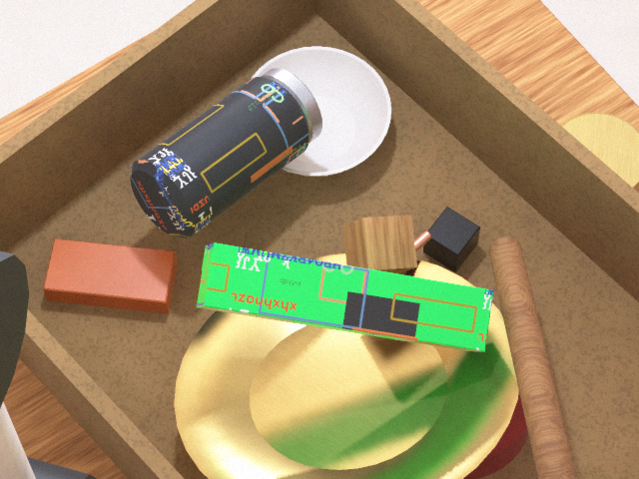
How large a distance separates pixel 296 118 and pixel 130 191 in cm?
16.8

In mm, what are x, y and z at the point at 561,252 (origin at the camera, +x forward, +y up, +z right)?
(1326, -11, 194)

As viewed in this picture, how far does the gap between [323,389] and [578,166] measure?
25.3cm

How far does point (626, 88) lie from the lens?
245.3 centimetres

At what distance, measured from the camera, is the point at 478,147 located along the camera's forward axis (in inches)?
53.22

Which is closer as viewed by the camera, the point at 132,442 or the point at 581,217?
the point at 132,442

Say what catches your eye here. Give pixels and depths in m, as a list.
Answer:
- cube (451,239): 1.298 m
- plate (340,399): 1.204 m

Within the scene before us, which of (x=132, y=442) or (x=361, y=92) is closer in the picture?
(x=132, y=442)

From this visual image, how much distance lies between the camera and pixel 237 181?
4.105 ft

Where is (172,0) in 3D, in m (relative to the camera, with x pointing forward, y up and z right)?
(2.535, 0.366, -0.225)

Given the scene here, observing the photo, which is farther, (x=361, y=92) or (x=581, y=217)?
(x=361, y=92)

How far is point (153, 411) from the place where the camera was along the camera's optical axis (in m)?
1.270

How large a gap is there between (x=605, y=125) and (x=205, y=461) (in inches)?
17.18

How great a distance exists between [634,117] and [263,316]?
1.350 ft

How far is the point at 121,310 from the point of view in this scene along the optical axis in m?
1.309

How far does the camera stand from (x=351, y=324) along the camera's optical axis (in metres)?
1.153

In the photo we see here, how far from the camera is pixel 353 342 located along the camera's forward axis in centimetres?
124.1

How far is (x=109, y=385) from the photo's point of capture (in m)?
1.280
